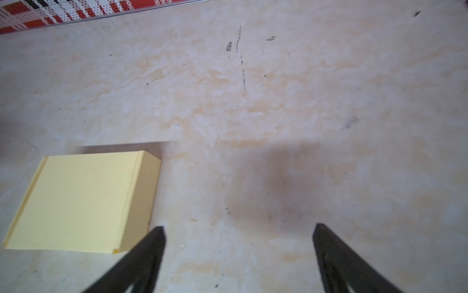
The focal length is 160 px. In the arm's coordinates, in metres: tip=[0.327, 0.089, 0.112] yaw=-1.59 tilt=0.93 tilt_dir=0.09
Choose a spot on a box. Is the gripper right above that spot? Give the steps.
Box: at (85, 209)
Where the gripper would land: (249, 234)
Gap right in the image ≈ -0.182 m
Gap up in the image ≈ 0.022 m
Image right, in the arm's axes = (cos(yaw), sin(yaw)) = (cos(-1.59), sin(-1.59)) = (-0.019, -1.000)
Image up, in the arm's axes = (-sin(yaw), cos(yaw)) = (1.000, -0.019)
Move = gap right * image right + gap up * image up = -0.182 * (-0.019, -1.000) + 0.022 * (1.000, -0.019) = (0.025, 0.182) m
New position = tip + move = (0.327, 0.089) + (0.025, 0.182) = (0.352, 0.271) m
Length of the move = sqrt(0.025^2 + 0.182^2) = 0.184 m
Lined up (within 0.02 m)? 0.184 >= 0.02, so no
